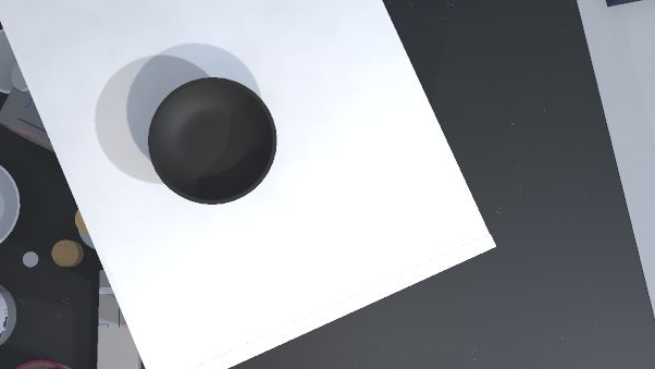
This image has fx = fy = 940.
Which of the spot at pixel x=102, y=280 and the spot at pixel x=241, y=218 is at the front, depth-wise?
The spot at pixel x=241, y=218
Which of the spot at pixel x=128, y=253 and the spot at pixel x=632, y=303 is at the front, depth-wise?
The spot at pixel x=128, y=253
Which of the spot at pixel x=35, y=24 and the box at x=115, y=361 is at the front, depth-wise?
The spot at pixel x=35, y=24
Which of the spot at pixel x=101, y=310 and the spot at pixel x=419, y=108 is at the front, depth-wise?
The spot at pixel x=419, y=108
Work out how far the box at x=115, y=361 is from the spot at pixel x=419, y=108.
Approximately 23 inches
